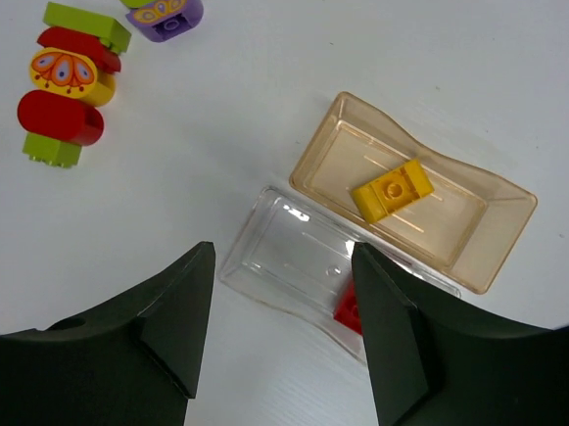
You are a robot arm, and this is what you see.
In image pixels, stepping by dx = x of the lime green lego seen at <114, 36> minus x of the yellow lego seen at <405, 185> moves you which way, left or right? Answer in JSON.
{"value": "left"}
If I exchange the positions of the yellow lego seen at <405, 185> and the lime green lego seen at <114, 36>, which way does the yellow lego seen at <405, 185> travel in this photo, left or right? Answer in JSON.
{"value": "left"}
